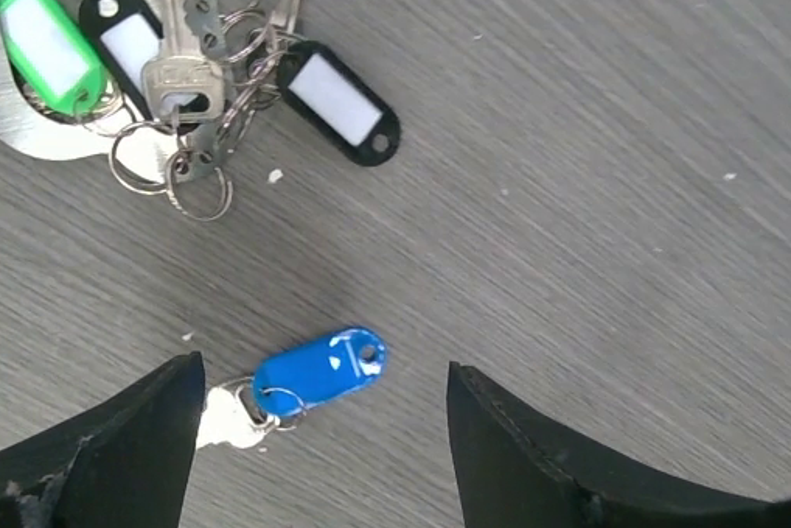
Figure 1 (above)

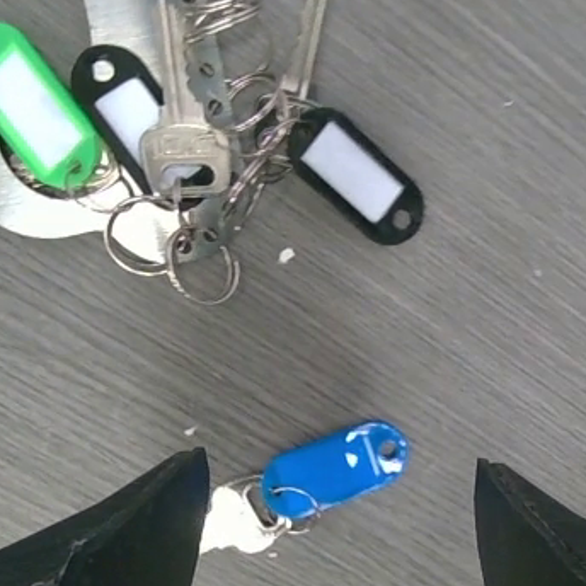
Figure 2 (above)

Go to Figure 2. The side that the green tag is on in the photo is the left.
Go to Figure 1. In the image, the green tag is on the left.
